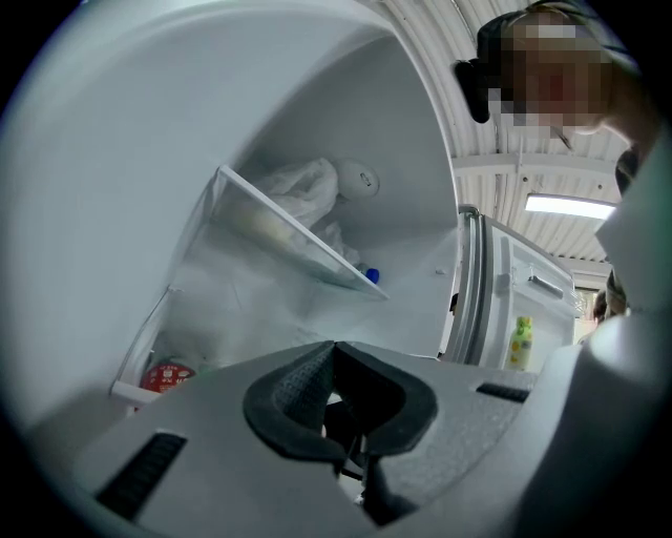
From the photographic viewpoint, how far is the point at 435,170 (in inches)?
9.98

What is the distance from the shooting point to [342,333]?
0.44 m

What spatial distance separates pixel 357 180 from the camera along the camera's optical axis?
1.107ft

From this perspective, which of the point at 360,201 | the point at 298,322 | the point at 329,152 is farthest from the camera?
the point at 298,322

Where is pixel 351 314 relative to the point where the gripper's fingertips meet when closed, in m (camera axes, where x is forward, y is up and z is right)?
(0.335, -0.083, 0.038)

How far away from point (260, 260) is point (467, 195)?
2389 millimetres

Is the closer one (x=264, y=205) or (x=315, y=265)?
(x=264, y=205)

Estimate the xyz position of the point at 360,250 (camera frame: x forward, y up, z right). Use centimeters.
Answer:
(51.8, 5.7, 8.4)

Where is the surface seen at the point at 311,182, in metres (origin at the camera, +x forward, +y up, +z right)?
(0.294, 0.172, -0.048)

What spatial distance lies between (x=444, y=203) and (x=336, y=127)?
285mm

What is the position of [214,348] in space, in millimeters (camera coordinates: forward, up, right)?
(343, -220, -327)

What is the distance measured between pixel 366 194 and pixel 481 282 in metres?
0.34

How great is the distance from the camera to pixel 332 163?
319 millimetres

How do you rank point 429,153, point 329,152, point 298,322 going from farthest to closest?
point 298,322, point 329,152, point 429,153

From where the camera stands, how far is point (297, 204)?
1.002ft

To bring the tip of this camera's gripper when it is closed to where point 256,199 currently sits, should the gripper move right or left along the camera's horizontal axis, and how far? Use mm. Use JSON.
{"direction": "left", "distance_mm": 92}

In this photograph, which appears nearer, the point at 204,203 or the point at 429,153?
the point at 204,203

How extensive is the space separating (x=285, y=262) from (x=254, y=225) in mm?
221

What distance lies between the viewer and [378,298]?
16.32 inches

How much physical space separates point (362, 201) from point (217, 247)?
399 millimetres

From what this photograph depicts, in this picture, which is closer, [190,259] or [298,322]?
[190,259]

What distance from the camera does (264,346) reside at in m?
0.45

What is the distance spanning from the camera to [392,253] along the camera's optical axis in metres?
0.44

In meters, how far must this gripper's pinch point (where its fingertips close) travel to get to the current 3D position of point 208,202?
0.24

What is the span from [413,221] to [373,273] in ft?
0.62

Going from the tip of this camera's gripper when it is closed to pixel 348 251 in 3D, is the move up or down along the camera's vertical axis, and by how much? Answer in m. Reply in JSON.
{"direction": "up", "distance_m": 0.092}

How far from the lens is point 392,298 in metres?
0.39
